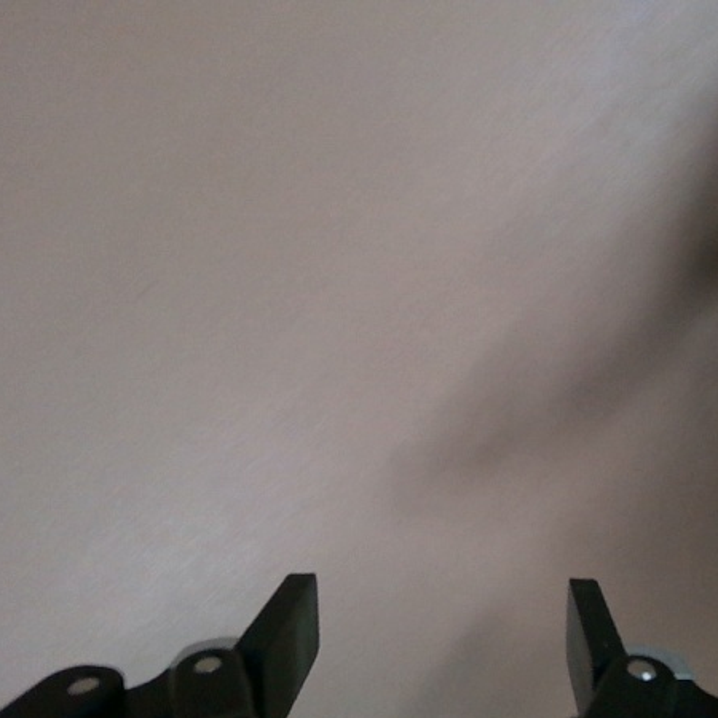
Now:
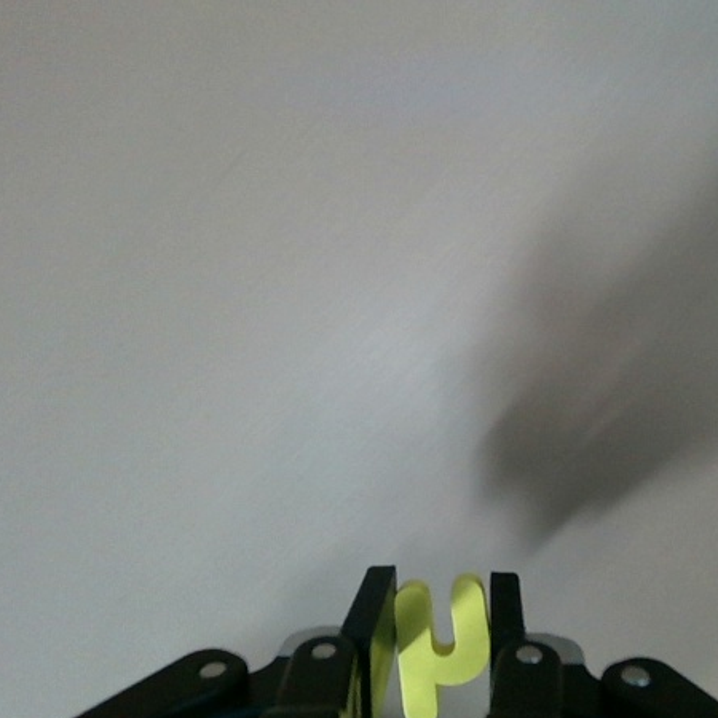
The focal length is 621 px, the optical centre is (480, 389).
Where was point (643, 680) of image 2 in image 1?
on the gripper
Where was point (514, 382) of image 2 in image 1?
[328, 483]
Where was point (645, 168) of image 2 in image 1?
[429, 342]
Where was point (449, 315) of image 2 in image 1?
[284, 428]
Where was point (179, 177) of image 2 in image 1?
[85, 305]
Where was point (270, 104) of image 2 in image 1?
[172, 266]
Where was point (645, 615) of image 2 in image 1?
[418, 684]
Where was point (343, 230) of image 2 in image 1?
[212, 359]
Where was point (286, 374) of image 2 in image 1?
[141, 466]
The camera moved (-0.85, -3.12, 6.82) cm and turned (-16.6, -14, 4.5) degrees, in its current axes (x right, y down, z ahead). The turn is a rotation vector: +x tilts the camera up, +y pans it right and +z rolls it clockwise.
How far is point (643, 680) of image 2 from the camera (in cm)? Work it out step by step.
Match in image 1: it moves with the camera, so can't triangulate
Estimated depth ≈ 10.8 cm
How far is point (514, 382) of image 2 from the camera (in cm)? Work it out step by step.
Match in image 1: (328, 483)
Lens distortion: small
Without the rotation = (328, 483) rotated by (16.6, 14, -4.5) degrees = (484, 306)
Disparity in y = 306 - 382 = -76 px
Pixels from centre = 306 - 389 = -83 px
Depth = (focal length × move down - pixels from centre × move ahead) / disparity = (621 × (-3.12) - (-83) × 6.82) / (-76) = (-1937.52 - (-566.06)) / (-76) = -1371.46 / (-76) = 18.0 cm
